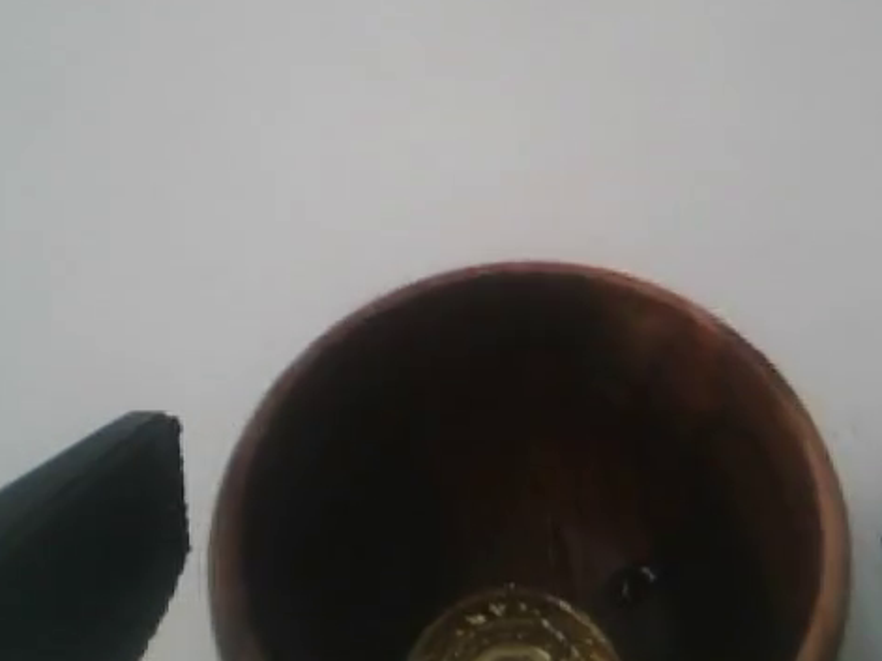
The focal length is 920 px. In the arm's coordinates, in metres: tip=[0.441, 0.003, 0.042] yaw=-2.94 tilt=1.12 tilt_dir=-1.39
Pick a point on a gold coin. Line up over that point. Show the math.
Gold coin: at (512, 648)
Where the gripper would land: (530, 601)
Gap right in the image ≈ -0.003 m
Gap up in the image ≈ -0.008 m
Image right, in the arm's axes = (cos(yaw), sin(yaw)) = (cos(-2.94), sin(-2.94)) = (-0.980, -0.200)
Image up, in the arm's axes = (-sin(yaw), cos(yaw)) = (0.200, -0.980)
Move = gap right × image right + gap up × image up = -0.003 × (-0.980, -0.200) + (-0.008) × (0.200, -0.980) = (0.001, 0.008) m
New position = tip + move = (0.441, 0.003) + (0.001, 0.008) = (0.442, 0.011) m
Length of the move = √(0.001² + 0.008²) = 0.008 m
Lined up before the move (within 0.02 m)? 0.008 < 0.02, so yes
